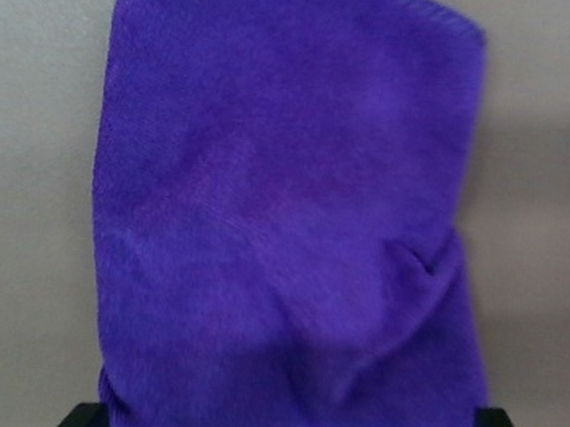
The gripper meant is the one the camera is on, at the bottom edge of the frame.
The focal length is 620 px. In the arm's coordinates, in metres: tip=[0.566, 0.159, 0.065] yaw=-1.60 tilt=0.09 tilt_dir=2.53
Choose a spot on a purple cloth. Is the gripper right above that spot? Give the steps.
Purple cloth: pixel (293, 372)
Where the gripper would land: (311, 345)
Error right in the image ≈ -0.007 m
Error up in the image ≈ -0.010 m
Image right, in the arm's axes = (cos(yaw), sin(yaw)) = (cos(-1.60), sin(-1.60)) = (-0.029, -1.000)
Image up, in the arm's axes = (-sin(yaw), cos(yaw)) = (1.000, -0.029)
Move = error right × image right + error up × image up = -0.007 × (-0.029, -1.000) + (-0.010) × (1.000, -0.029) = (-0.010, 0.007) m
Goal = tip + move = (0.566, 0.159) + (-0.010, 0.007) = (0.556, 0.166) m
Length of the move = √((-0.010)² + 0.007²) = 0.012 m
Lined up (within 0.02 m)? 0.012 < 0.02, so yes
